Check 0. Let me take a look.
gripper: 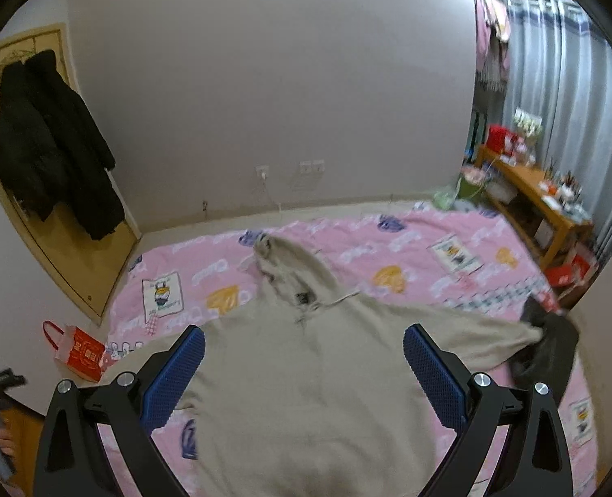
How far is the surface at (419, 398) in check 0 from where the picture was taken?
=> 51.6 cm.
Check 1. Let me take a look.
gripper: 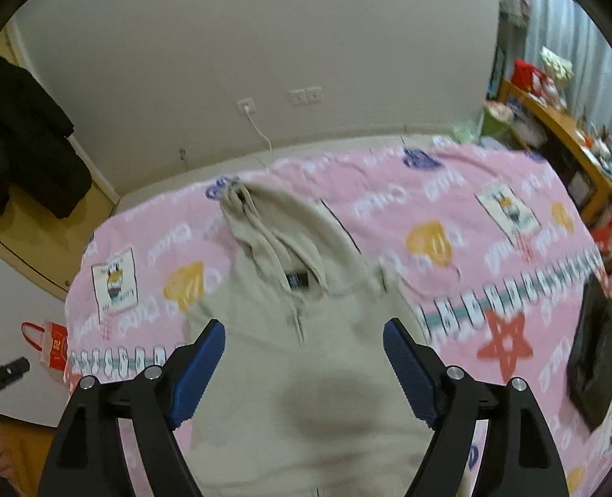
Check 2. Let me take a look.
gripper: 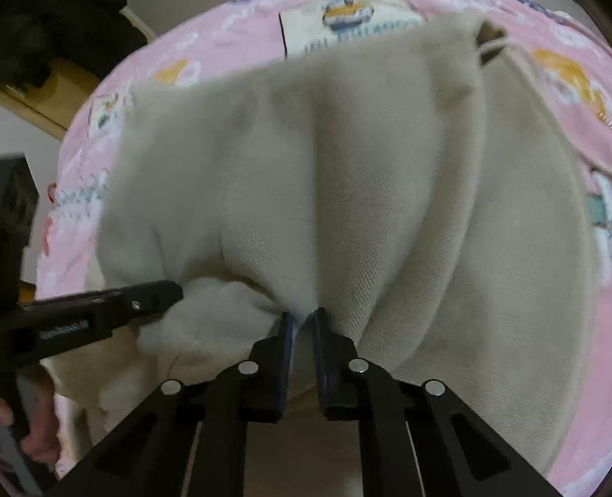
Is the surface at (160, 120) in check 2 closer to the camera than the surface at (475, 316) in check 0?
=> Yes.
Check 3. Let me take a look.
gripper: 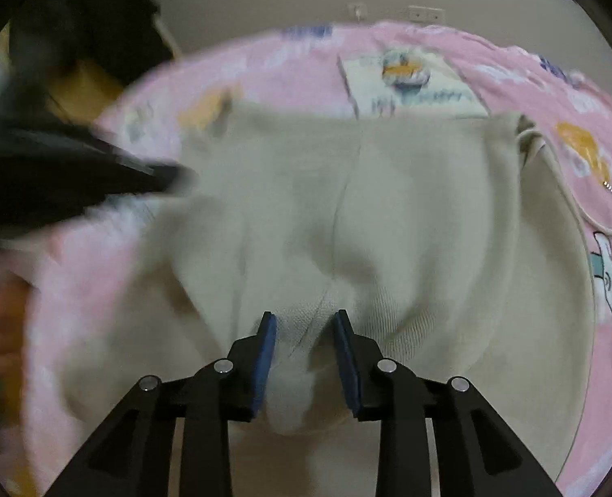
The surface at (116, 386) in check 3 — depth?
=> 15.4 cm.
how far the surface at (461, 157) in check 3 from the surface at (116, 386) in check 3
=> 35.0 cm.
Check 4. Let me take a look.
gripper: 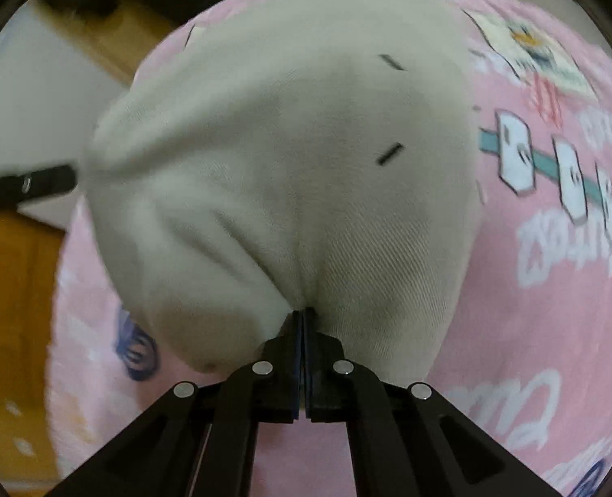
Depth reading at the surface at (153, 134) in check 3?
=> 33.0 cm.
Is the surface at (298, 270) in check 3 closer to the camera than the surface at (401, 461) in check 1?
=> Yes.
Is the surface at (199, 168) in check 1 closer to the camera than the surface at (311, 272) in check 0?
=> No.
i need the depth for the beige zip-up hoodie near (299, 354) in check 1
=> 40.8 cm.
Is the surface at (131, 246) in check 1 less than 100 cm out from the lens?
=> Yes.
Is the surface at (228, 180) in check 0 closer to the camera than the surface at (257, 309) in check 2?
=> No.
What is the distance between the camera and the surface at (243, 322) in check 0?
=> 72.3 cm.
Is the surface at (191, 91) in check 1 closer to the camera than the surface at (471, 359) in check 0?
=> No.
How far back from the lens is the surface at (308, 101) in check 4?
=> 11.1 cm.
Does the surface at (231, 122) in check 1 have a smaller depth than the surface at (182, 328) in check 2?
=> No.
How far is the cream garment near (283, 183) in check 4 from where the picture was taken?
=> 11.8 cm.
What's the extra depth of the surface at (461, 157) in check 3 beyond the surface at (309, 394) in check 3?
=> 3.3 cm.
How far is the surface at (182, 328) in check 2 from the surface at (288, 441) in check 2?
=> 8.6 cm.
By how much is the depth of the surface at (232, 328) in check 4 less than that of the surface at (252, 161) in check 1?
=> 141.2 cm.
